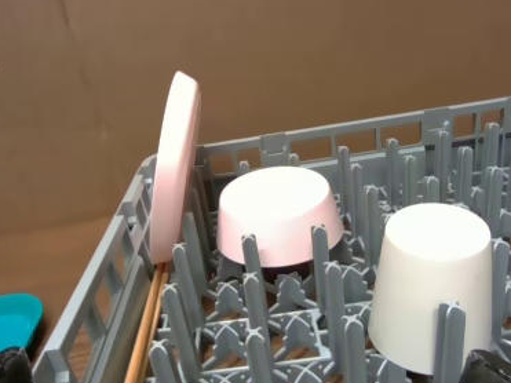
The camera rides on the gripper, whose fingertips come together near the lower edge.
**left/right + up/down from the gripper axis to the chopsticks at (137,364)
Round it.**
Left by 8 cm; down by 16 cm

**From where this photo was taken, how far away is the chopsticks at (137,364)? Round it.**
31 cm

